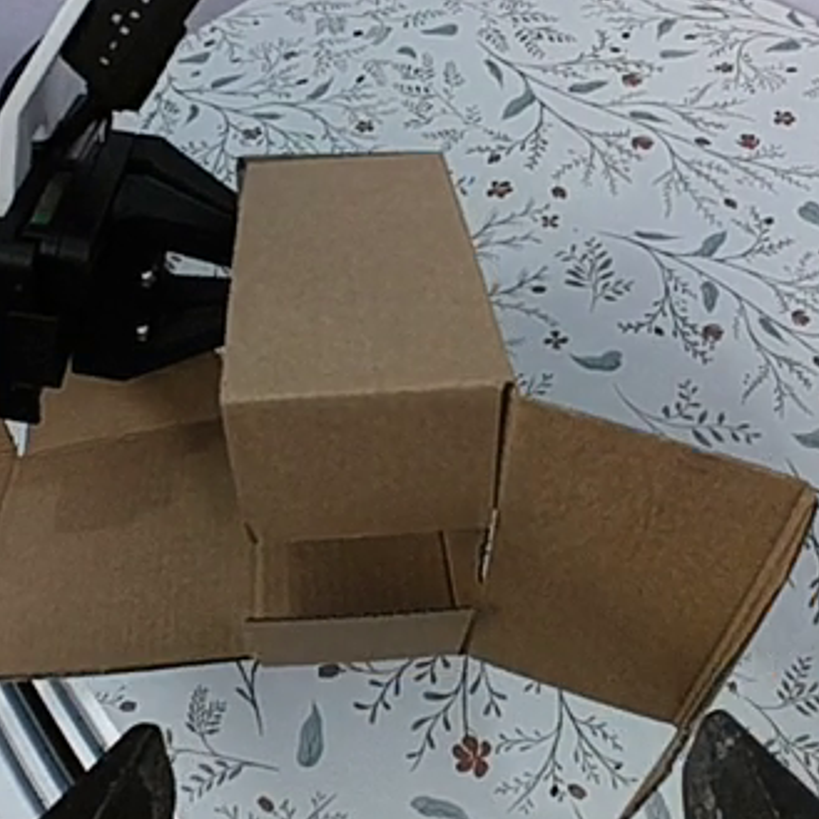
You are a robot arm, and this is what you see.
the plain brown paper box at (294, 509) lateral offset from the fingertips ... 2.7 centimeters to the left
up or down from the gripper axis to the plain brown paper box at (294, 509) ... down
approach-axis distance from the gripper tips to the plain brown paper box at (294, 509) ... 8.3 centimeters
